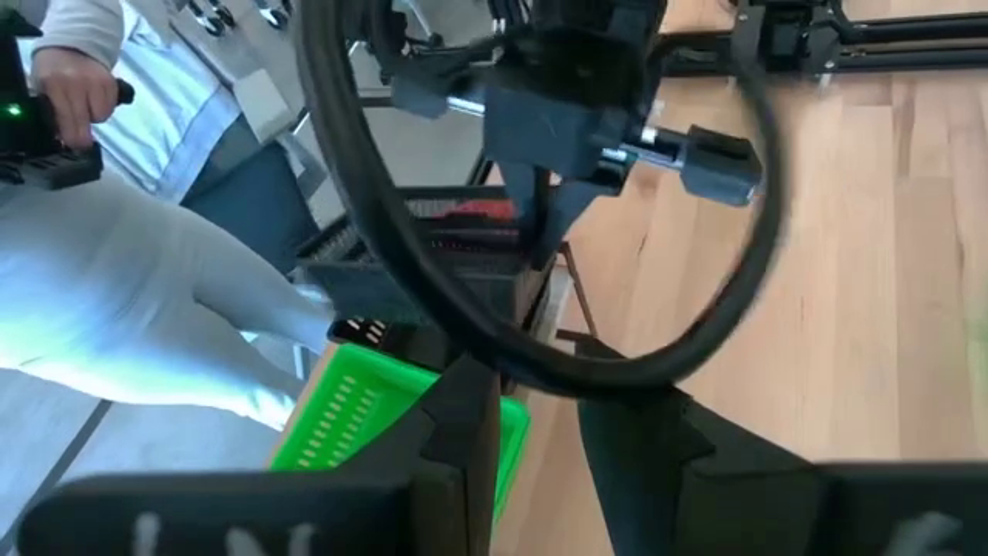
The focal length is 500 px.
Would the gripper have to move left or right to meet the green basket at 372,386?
left
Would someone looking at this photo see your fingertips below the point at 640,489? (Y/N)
N.
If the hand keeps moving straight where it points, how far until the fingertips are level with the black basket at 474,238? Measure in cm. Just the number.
18.8
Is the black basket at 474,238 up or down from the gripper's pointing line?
down
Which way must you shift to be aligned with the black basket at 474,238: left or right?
left
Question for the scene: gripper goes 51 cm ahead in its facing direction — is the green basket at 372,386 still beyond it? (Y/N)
N.
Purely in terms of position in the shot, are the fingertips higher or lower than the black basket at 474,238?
Lower.
